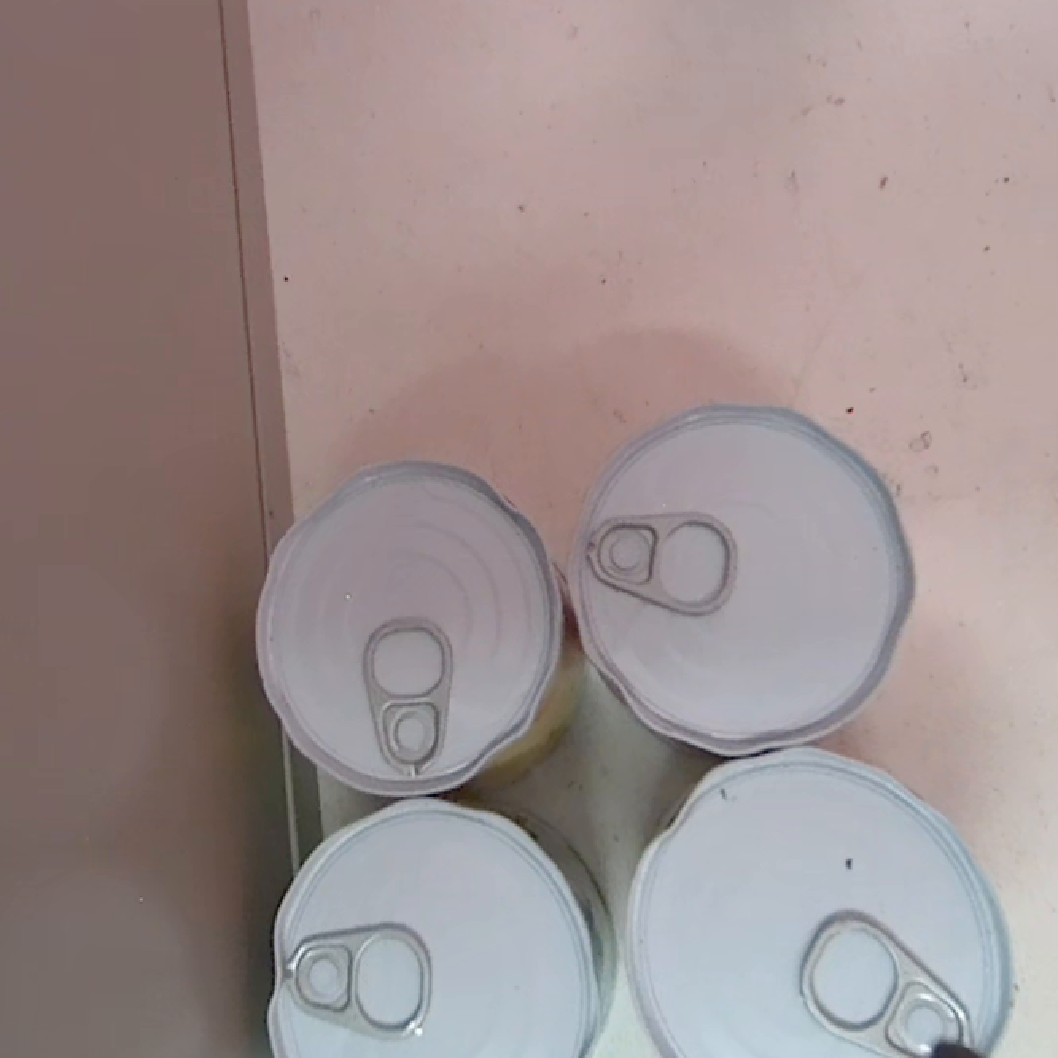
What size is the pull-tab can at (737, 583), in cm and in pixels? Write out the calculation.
True size ≈ 7.4 cm
Edge pixels: (678, 738), (801, 417)
Apparent size = √((801 − 678)² + (738 − 417)²) = 344 px
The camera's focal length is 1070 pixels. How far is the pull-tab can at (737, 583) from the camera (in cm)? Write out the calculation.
Distance = focal length × true size / apparent size = 1070 × 7.4 / 344 = 23.0 cm
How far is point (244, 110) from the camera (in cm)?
36.3
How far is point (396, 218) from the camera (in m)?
0.35
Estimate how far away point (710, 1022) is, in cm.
21.9
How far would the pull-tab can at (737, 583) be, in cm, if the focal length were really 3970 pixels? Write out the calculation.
Distance = focal length × true size / apparent size = 3970 × 7.4 / 344 = 85.4 cm
